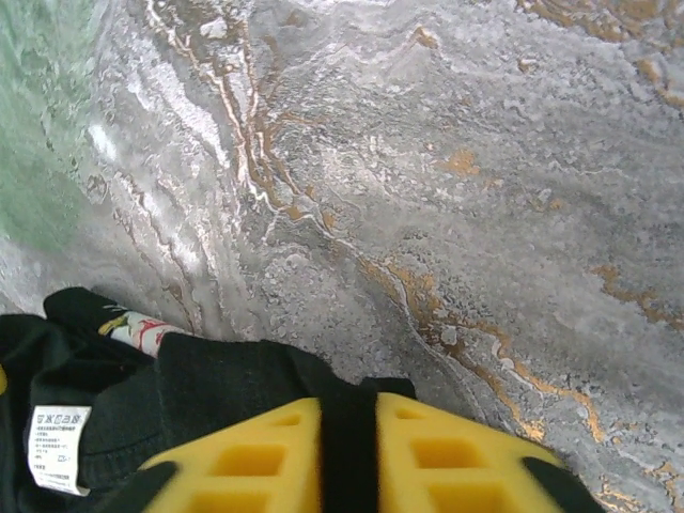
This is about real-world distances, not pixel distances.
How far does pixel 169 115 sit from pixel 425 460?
0.180m

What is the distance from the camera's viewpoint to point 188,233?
18.4cm

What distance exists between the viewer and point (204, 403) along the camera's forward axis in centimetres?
10.6

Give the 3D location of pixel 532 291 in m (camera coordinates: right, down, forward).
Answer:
(0.049, 0.009, 0.108)

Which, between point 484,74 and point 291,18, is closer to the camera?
point 484,74

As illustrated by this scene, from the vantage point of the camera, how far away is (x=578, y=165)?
0.331 feet

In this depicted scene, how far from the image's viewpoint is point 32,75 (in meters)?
0.265

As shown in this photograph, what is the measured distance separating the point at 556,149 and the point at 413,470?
8.4 centimetres

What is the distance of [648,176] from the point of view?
0.093m

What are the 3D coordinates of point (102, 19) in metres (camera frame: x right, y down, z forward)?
(-0.127, -0.125, 0.218)

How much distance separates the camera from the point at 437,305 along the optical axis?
12.2 cm

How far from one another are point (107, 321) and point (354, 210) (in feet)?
0.427

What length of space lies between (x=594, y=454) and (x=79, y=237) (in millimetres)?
262

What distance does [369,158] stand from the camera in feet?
0.436

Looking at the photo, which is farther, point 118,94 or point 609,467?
point 118,94

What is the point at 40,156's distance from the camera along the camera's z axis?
264 mm

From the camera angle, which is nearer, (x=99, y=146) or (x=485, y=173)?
(x=485, y=173)

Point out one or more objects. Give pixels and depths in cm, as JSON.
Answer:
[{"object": "t-shirt", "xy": [215, 374], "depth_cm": 11.0}]
